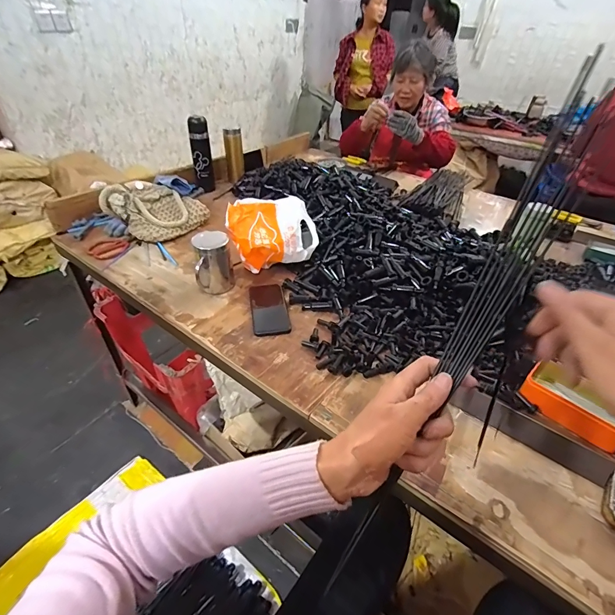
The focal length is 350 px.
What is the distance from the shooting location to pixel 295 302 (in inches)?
30.39

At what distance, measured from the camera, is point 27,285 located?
1.88 metres

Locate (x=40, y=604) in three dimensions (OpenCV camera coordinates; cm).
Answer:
(-19.2, 21.4, 25.5)

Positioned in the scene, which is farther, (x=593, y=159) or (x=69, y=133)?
(x=69, y=133)

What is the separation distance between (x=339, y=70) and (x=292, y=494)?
105.74 inches

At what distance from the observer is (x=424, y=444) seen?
30.1 centimetres

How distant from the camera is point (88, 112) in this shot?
203.4 centimetres

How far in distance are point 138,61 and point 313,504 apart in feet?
8.82

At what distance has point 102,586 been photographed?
273 millimetres

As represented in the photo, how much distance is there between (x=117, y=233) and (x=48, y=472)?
86.2 centimetres

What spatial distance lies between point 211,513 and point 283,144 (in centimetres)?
145.0

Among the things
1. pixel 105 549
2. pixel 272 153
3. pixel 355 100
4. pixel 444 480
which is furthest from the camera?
pixel 355 100

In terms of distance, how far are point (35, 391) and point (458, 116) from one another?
2540mm

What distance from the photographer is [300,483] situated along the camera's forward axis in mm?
280

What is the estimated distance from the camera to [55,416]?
4.360ft

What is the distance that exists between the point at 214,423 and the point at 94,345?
72.5cm

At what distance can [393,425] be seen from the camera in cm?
27.8

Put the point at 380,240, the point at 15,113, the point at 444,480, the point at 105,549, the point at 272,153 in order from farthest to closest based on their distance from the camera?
1. the point at 15,113
2. the point at 272,153
3. the point at 380,240
4. the point at 444,480
5. the point at 105,549

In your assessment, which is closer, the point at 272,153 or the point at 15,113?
the point at 272,153

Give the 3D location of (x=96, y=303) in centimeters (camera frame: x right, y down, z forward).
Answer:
(-62.9, -1.3, 105.3)

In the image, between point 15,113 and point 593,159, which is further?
point 15,113

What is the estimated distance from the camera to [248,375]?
2.040 ft

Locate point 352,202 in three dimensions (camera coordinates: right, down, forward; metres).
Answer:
(0.131, -0.304, 1.028)
